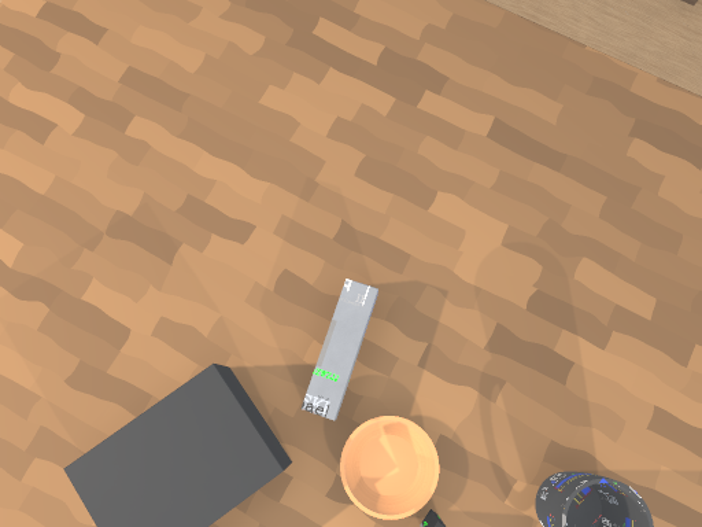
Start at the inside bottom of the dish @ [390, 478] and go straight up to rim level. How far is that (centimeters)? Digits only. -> 2.0
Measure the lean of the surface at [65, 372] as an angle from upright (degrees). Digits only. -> 90
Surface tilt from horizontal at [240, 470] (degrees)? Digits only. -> 0
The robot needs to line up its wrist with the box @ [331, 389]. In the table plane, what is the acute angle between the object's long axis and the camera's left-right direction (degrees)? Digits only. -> 71
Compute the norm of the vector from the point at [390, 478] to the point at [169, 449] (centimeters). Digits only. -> 24.4
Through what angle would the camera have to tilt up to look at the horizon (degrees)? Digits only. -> 77
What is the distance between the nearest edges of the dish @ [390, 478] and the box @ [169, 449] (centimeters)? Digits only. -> 5.5
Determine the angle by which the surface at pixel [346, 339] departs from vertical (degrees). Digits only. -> 90
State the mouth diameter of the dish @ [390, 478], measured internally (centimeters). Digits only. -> 9.9
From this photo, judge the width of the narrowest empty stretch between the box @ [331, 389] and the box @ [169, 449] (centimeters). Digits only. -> 4.6
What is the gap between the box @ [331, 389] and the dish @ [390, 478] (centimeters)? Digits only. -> 2.3
